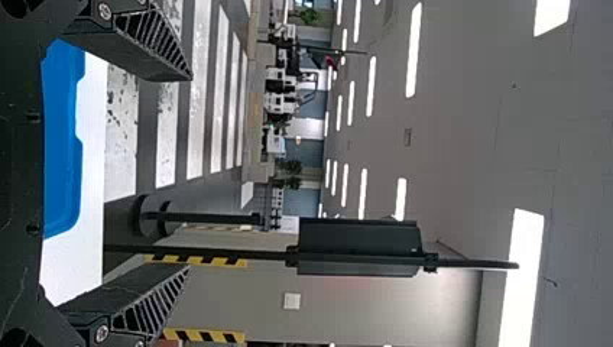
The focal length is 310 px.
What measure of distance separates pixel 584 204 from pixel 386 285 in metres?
1.411

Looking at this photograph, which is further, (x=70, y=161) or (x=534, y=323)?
(x=534, y=323)

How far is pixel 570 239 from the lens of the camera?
175.4 centimetres

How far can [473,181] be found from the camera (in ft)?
9.150

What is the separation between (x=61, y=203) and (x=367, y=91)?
23.829ft

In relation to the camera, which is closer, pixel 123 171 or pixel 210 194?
pixel 123 171

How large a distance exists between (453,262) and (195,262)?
1.831 metres

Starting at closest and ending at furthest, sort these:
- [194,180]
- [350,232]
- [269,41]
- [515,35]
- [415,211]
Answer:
[350,232]
[515,35]
[194,180]
[415,211]
[269,41]

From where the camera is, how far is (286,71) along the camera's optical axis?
389.76 inches

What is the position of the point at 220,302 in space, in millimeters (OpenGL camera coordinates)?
(-681, -1031, -2456)

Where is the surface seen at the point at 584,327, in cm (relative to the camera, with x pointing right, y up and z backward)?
(146.7, -82.1, -164.1)

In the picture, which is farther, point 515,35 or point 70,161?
point 515,35

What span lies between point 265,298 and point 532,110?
2.376 m

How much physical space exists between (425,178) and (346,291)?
193.5 centimetres

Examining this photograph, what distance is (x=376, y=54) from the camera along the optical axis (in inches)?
268.19

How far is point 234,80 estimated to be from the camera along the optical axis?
5.353m

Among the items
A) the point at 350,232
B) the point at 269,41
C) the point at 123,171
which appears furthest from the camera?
the point at 269,41

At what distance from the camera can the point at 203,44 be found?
3.463 meters

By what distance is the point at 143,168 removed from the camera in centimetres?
233.4

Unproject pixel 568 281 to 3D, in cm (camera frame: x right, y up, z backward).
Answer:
(147.4, -61.4, -174.2)

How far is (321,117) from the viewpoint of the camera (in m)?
12.095

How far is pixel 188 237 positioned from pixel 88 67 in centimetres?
250.3

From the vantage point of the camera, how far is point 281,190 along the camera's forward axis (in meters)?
12.417
